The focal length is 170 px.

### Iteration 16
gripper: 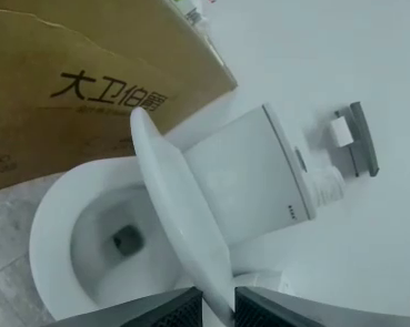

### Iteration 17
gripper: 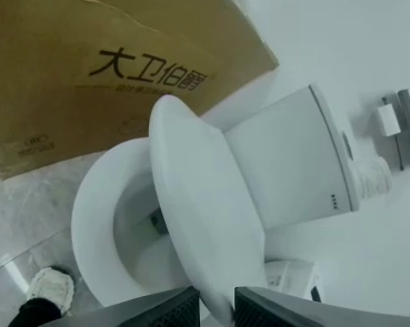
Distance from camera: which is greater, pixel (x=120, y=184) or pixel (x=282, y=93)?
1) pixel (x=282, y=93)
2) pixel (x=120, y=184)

1)

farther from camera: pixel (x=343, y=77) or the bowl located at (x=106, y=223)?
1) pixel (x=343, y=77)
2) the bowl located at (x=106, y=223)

1)

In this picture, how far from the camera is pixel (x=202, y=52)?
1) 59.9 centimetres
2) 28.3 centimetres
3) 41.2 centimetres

3)

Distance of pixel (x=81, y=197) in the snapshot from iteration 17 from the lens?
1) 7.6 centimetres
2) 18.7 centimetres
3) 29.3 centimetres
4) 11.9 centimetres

2)

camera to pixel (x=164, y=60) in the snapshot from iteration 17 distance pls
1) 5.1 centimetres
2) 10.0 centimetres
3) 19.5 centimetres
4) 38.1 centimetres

4)

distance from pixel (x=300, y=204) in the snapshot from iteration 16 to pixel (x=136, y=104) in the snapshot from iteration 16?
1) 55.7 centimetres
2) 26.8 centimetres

1)

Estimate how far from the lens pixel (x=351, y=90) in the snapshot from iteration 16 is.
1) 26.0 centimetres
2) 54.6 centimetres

2)

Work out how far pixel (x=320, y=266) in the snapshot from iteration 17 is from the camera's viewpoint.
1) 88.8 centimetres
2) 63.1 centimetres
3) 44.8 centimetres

2)

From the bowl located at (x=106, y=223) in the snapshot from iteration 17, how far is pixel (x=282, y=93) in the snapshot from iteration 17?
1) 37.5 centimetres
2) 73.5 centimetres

2)

